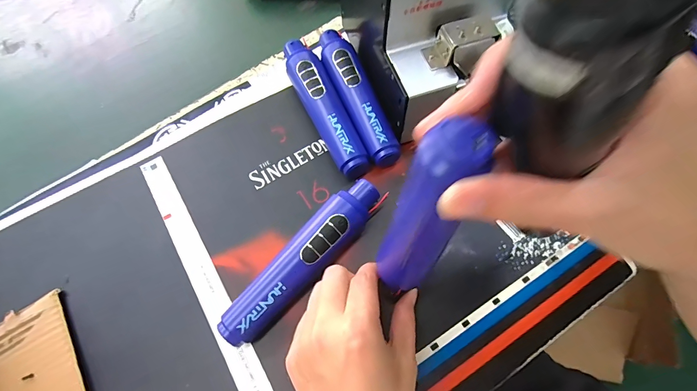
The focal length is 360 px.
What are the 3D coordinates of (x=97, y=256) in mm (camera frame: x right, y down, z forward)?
(-237, 57, 335)

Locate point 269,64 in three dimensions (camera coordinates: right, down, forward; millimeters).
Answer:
(-96, -159, 433)

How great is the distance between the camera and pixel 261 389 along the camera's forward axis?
0.287 m

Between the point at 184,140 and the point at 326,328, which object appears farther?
the point at 184,140

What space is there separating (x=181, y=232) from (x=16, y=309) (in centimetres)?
15.3

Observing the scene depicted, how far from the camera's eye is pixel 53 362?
0.291 m

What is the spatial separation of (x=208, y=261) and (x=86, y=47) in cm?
37.5

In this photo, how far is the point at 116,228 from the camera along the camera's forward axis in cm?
34.8

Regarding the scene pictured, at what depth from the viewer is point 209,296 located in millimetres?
319

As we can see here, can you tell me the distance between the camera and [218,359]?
0.296 metres

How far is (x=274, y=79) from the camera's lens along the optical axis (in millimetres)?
419

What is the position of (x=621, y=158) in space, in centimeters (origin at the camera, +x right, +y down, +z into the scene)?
(10.5, -1.4, 13.6)

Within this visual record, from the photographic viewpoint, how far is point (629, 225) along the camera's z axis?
140 mm

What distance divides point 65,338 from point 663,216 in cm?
41.3

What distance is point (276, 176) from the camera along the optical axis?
36.7 centimetres

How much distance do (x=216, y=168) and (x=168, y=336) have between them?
0.165 meters

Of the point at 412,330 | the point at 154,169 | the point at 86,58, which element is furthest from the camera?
the point at 86,58

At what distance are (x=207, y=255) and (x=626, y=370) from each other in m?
1.041

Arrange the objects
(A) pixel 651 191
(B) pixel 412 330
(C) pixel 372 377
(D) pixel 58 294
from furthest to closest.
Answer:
1. (D) pixel 58 294
2. (B) pixel 412 330
3. (C) pixel 372 377
4. (A) pixel 651 191

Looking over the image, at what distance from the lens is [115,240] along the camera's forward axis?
342 millimetres

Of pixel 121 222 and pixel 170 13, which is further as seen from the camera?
pixel 170 13

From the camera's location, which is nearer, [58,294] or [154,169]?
[58,294]

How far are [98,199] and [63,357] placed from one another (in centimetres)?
14.9
